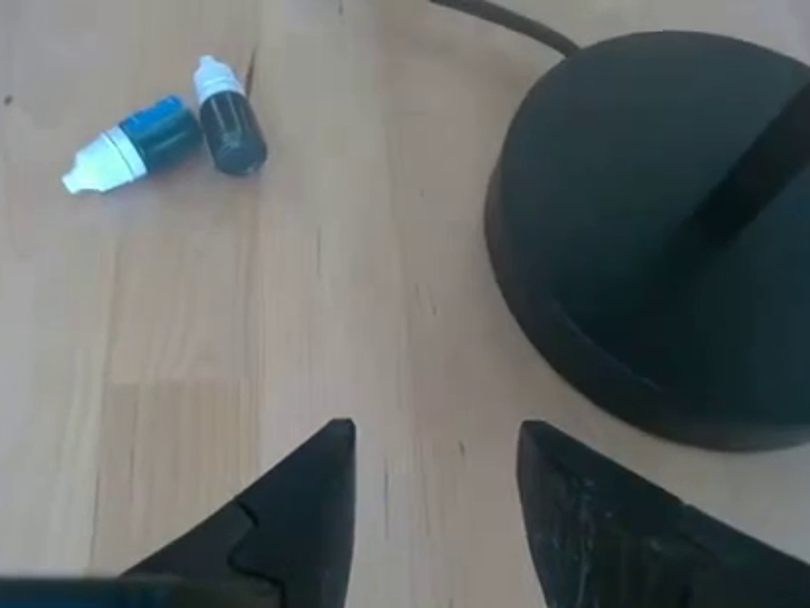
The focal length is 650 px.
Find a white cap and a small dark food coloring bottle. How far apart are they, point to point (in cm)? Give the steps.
White cap: pixel (111, 166), depth ≈ 21.0 cm
Small dark food coloring bottle: pixel (229, 119), depth ≈ 21.5 cm
Difference across the image ≈ 4.1 cm
Depth difference = 21.5 - 21.0 = 0.5 cm
Total distance = √(difference across the image² + depth difference²) = √(4.1² + 0.5²) = 4.1 cm
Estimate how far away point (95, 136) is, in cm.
22.9
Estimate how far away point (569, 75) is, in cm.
22.0
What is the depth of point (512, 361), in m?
0.205
